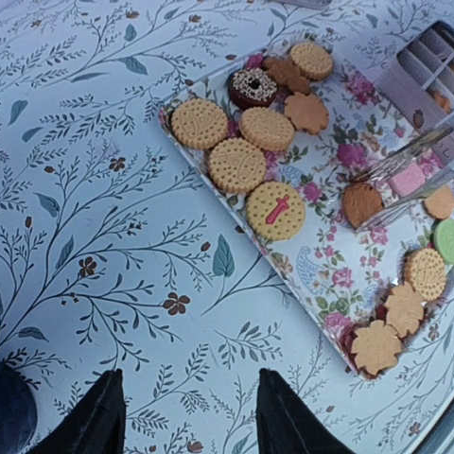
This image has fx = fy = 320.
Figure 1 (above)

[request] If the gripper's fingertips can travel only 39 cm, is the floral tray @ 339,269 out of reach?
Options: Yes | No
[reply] No
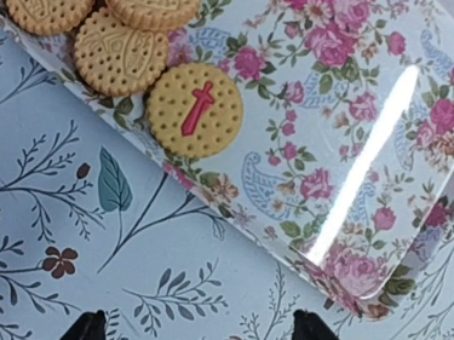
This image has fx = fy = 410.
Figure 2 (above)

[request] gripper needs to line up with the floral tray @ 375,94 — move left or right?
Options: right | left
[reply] right
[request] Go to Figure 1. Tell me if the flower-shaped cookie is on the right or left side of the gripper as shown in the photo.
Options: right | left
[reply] right
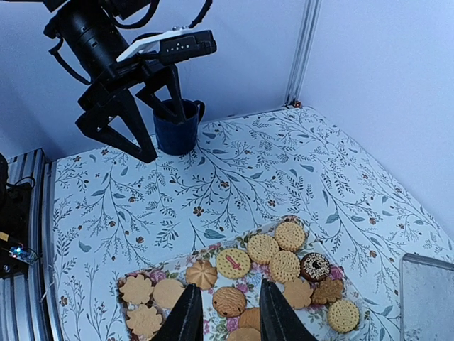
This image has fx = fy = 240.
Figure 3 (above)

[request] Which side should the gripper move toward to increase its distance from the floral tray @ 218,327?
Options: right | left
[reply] right
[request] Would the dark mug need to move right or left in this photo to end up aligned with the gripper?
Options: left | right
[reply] right
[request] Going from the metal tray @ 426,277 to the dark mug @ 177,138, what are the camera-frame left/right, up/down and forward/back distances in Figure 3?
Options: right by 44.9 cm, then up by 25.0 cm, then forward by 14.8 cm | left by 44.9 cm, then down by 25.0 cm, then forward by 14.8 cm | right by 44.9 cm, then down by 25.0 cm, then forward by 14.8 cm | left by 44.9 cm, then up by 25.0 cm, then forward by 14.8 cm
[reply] left by 44.9 cm, then up by 25.0 cm, then forward by 14.8 cm
